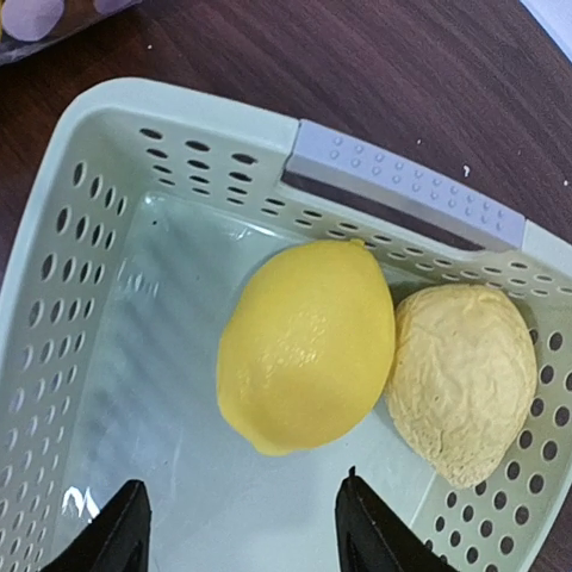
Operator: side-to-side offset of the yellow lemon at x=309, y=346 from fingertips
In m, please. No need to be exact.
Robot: right by 0.02 m
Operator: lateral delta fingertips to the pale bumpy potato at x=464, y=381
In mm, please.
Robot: right by 76 mm
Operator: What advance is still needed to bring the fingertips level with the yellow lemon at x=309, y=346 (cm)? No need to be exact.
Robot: 5 cm
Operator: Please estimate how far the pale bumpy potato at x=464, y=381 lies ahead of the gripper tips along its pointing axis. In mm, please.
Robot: 35 mm
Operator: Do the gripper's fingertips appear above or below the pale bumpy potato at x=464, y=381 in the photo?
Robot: below
